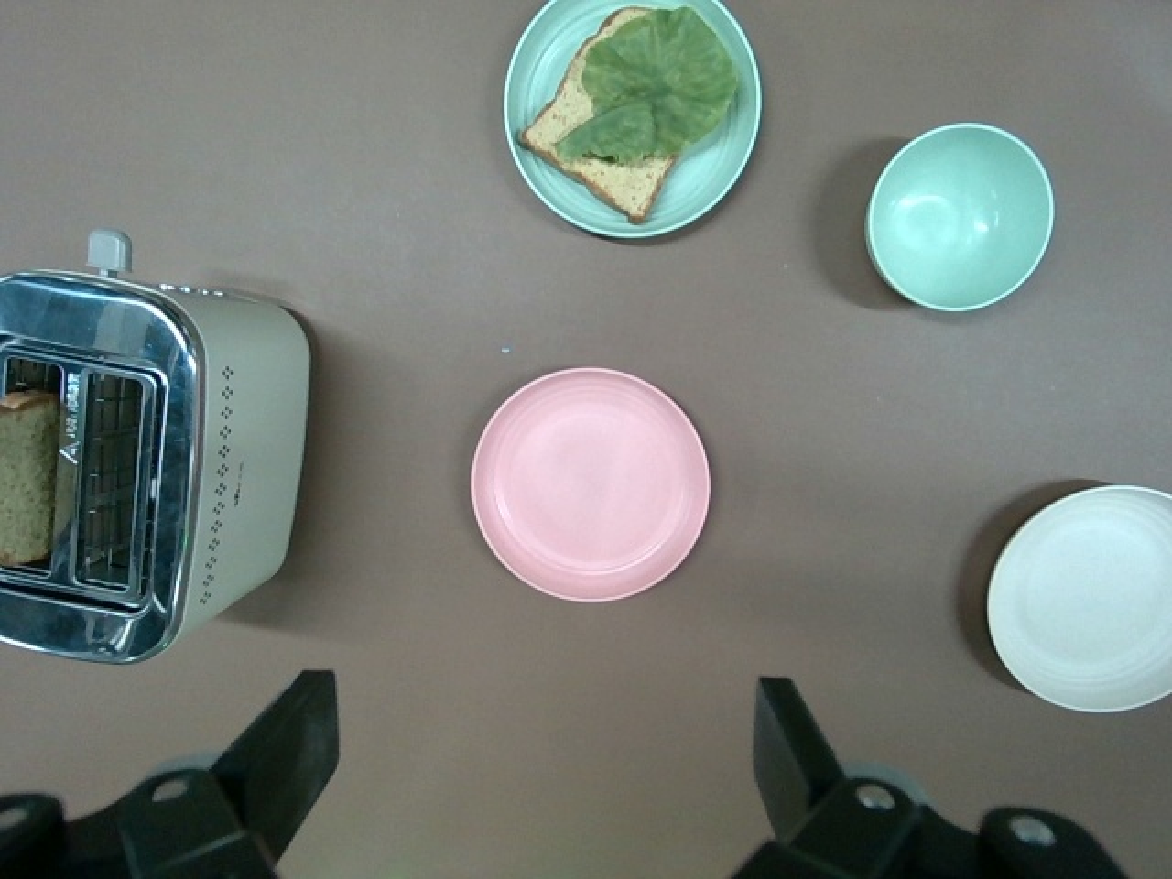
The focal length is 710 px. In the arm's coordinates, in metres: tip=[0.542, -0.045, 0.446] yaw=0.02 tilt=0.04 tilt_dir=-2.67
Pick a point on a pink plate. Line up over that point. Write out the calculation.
Pink plate: at (592, 466)
Spot straight below the gripper: (600, 464)
Offset right in the image ≈ -0.006 m
Offset up in the image ≈ -0.002 m
Image right, in the arm's axes = (cos(yaw), sin(yaw)) = (cos(0.02), sin(0.02)) = (1.000, 0.020)
Image up, in the arm's axes = (-sin(yaw), cos(yaw)) = (-0.020, 1.000)
Move = offset right * image right + offset up * image up = -0.006 * (1.000, 0.020) + (-0.002) * (-0.020, 1.000) = (-0.006, -0.002) m
Goal = tip + move = (0.542, -0.045) + (-0.006, -0.002) = (0.536, -0.047) m
Length of the move = sqrt((-0.006)^2 + (-0.002)^2) = 0.006 m
Already lined up (within 0.02 m)? 0.006 < 0.02, so yes
